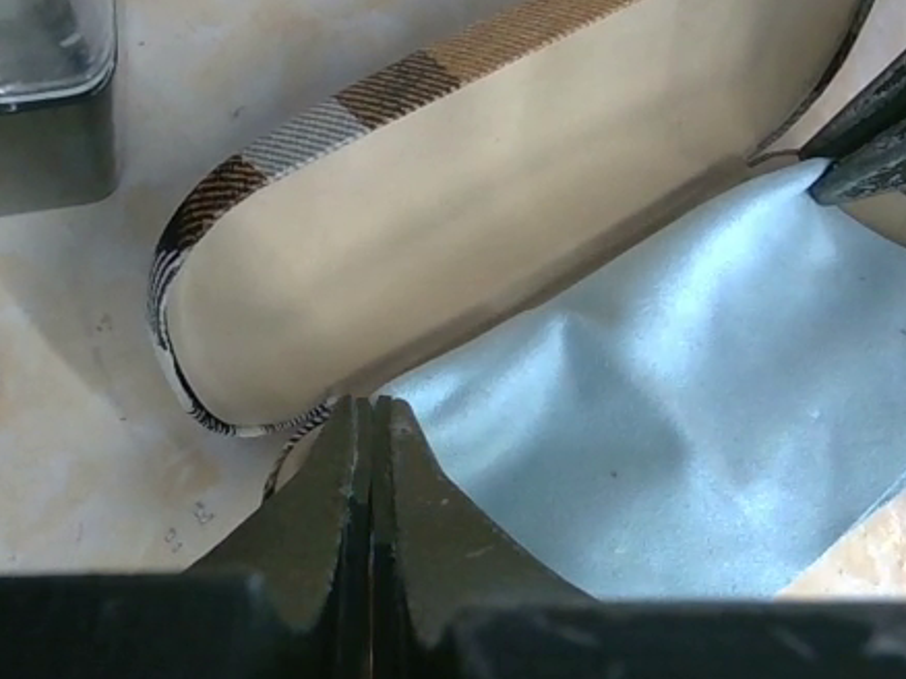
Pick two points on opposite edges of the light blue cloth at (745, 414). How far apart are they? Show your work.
True span ~ 6.3 cm
Opposite edges: (646, 240), (823, 551)
Span in the image = sqrt((823 - 646)**2 + (551 - 240)**2) = 358 px
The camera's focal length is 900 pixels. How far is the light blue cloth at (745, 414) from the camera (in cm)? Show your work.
Depth = focal length * true span / span in the image = 900 * 6.3 / 358 = 15.8 cm
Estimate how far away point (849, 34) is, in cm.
19.0
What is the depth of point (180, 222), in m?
0.121
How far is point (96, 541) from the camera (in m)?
0.160
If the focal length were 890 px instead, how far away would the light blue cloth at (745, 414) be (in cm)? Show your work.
Depth = focal length * true span / span in the image = 890 * 6.3 / 358 = 15.7 cm
